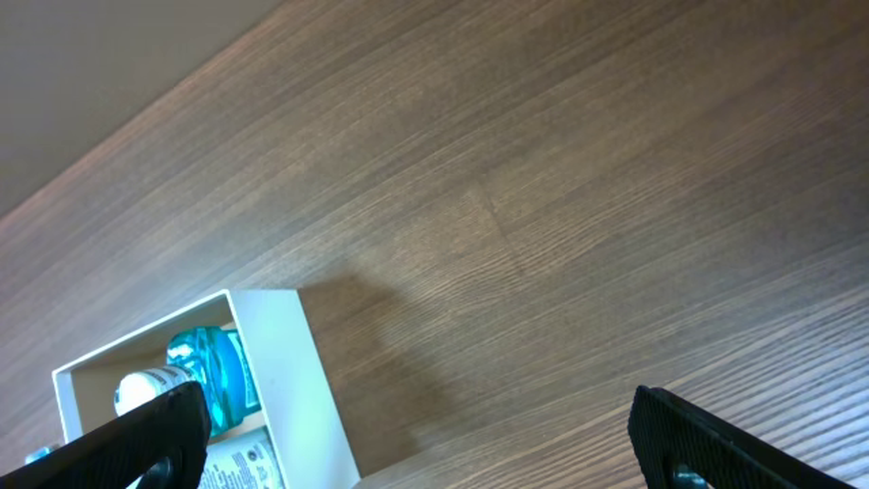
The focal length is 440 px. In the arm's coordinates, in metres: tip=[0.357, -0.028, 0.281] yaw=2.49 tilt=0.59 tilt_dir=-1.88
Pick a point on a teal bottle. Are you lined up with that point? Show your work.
Teal bottle: at (204, 351)
Going straight down, the gripper lands at: (508, 326)
Error right in the picture ≈ -0.200 m
Error up in the picture ≈ -0.014 m
Picture right, in the arm's axes = (cos(yaw), sin(yaw)) = (cos(2.49), sin(2.49)) = (-0.795, 0.606)
Picture up, in the arm's axes = (-sin(yaw), cos(yaw)) = (-0.606, -0.795)
Move = error right × picture right + error up × picture up = -0.200 × (-0.795, 0.606) + (-0.014) × (-0.606, -0.795) = (0.167, -0.110) m
Target = tip + move = (0.357, -0.028) + (0.167, -0.110) = (0.524, -0.138) m
Distance to move = √(0.167² + (-0.110)²) = 0.200 m
Lined up (within 0.02 m)? 0.200 ≥ 0.02, so no
